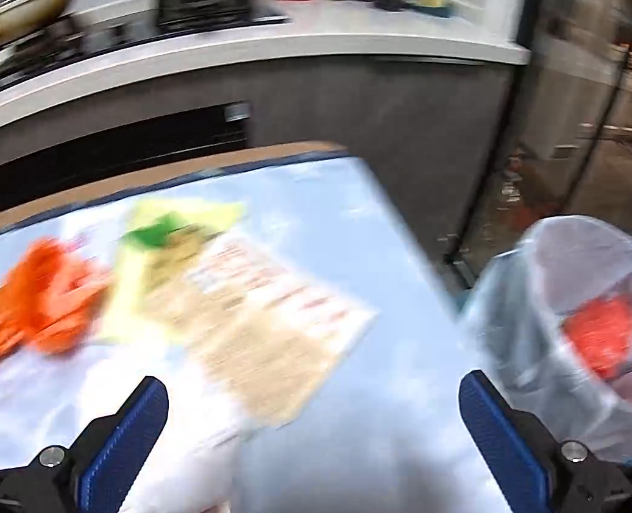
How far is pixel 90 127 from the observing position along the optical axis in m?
0.56

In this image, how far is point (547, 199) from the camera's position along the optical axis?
2.671ft

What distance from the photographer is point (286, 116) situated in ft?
2.24

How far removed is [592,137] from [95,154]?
1017 millimetres

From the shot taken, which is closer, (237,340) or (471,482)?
(471,482)

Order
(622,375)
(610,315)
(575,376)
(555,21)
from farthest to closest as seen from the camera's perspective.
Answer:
1. (555,21)
2. (610,315)
3. (622,375)
4. (575,376)

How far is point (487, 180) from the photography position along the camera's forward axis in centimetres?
98.5

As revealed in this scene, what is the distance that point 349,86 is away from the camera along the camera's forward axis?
0.67m

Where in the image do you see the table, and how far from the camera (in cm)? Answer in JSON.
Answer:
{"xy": [341, 482], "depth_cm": 19.0}

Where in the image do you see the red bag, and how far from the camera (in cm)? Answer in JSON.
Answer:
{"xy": [603, 339], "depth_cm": 29.9}

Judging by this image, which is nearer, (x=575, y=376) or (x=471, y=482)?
(x=471, y=482)

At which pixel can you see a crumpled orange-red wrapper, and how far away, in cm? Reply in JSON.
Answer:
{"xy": [24, 311], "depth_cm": 20.1}

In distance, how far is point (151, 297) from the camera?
26.4cm

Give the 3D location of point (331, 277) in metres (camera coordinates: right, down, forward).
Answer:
(0.012, 0.016, 0.294)

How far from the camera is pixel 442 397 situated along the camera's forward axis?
22.7 cm

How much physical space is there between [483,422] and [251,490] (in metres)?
0.15

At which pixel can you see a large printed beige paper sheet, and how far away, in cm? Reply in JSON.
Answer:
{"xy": [274, 336], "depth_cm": 25.4}

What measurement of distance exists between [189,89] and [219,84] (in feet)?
0.17

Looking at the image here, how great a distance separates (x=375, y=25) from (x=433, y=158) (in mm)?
362

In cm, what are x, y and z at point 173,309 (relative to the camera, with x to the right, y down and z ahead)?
(-10.5, 3.9, 26.1)

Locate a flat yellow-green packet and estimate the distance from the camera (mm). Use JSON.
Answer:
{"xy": [170, 250], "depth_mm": 295}

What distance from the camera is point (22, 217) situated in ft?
1.14
